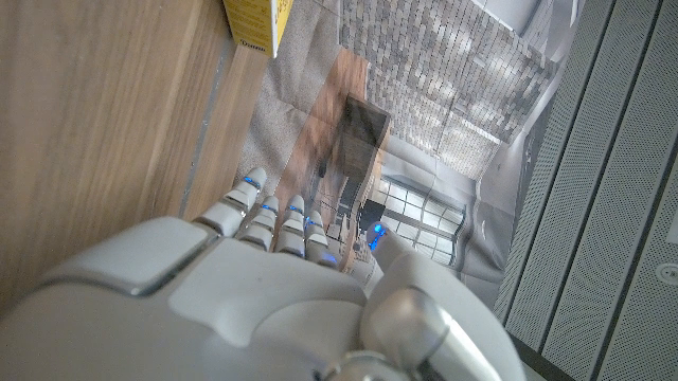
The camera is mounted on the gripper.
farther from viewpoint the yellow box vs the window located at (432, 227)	The window
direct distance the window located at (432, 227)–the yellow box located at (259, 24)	0.610 m
